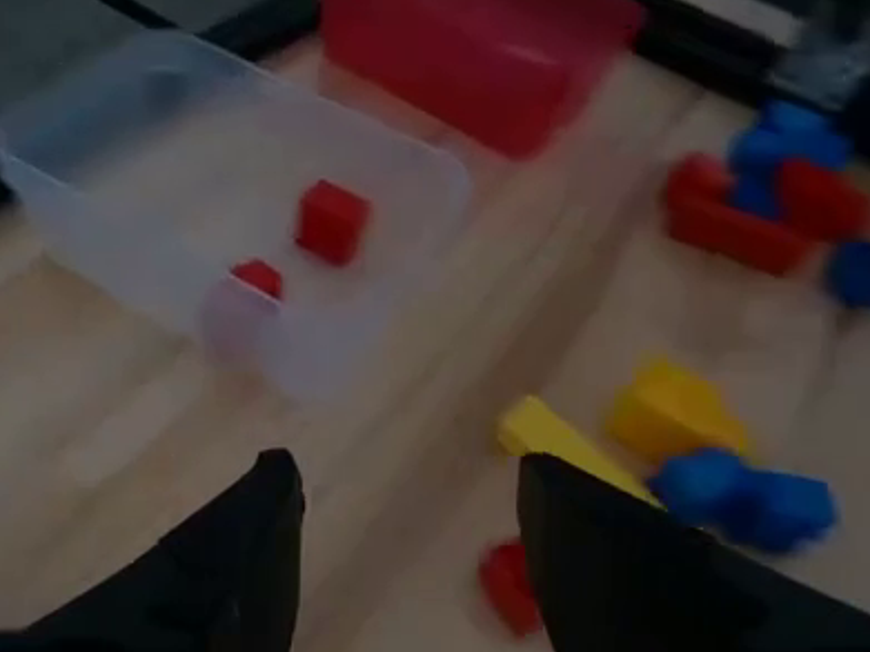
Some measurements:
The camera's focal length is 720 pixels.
Does nudging the blue block near (868, 279) toward the right edge of the picture mean closing in on the small red block near (503, 566) sideways? No
Suppose a robot labels objects in order along a horizontal pass, and the blue block near (868, 279) gets an earlier label than the small red block near (503, 566). Did it start at the left or right? Right
For which would a laser rangefinder at the camera measure a longer light flight time: the blue block near (868, 279) or the small red block near (503, 566)? The blue block
A time-of-flight sensor at the camera times light round trips. Which gives the longer round trip: the blue block near (868, 279) or the small red block near (503, 566)? The blue block
Were the photo printed and hung upside down on a wall, which of the blue block near (868, 279) or the small red block near (503, 566) would be seen nearer the floor? The blue block
